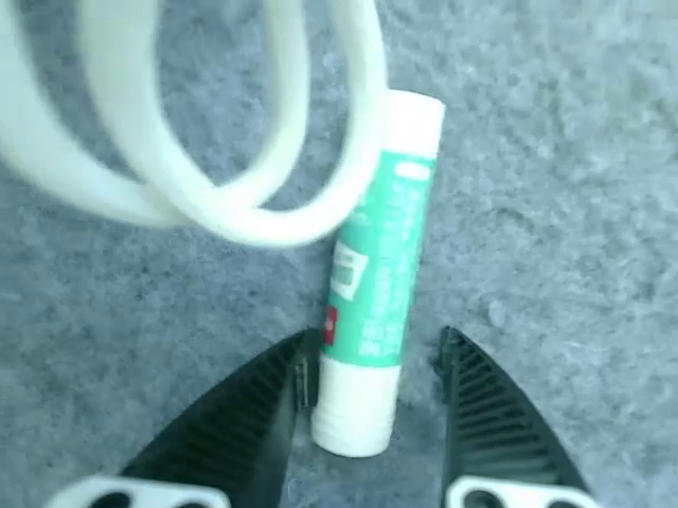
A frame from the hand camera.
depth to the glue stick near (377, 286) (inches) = 4
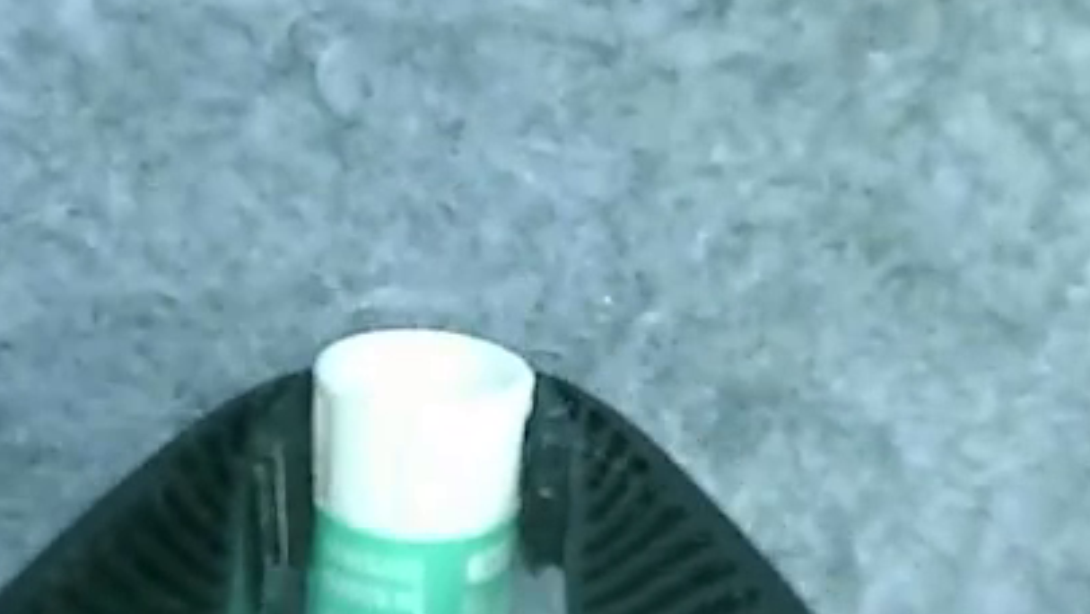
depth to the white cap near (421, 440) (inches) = 4
